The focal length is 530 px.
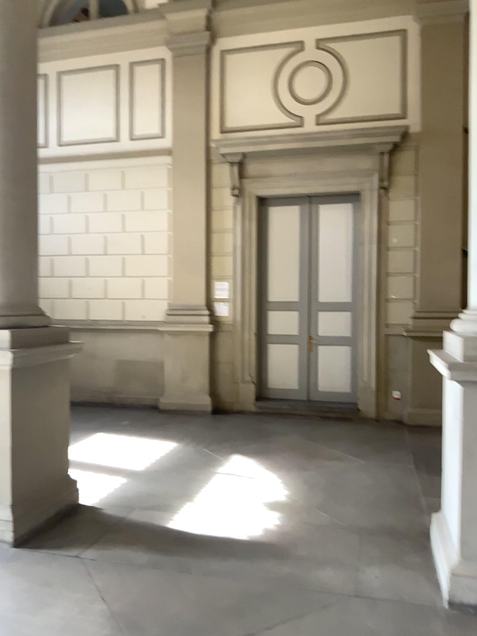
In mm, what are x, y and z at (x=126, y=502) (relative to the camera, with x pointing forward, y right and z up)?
(4320, -903, -1556)

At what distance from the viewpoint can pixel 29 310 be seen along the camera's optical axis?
3934mm

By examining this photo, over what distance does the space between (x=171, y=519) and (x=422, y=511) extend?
193 centimetres

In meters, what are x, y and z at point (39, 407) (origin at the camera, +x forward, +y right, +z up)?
(3.89, -1.45, -0.71)

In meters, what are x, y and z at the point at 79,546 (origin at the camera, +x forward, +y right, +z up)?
(3.54, -1.06, -1.57)

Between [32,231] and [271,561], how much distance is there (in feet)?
9.31

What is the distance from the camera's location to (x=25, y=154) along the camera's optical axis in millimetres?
3879

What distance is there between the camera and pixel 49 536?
369 centimetres

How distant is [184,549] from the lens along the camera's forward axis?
11.5ft

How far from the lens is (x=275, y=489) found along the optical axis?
461cm

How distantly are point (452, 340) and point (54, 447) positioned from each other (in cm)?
301

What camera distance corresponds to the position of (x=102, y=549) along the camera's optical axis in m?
3.51

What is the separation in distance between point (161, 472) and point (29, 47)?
371 centimetres

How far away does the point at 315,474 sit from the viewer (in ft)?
16.2

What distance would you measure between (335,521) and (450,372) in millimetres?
1688

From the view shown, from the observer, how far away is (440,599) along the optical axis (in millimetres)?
2920

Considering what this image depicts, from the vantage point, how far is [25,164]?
153 inches
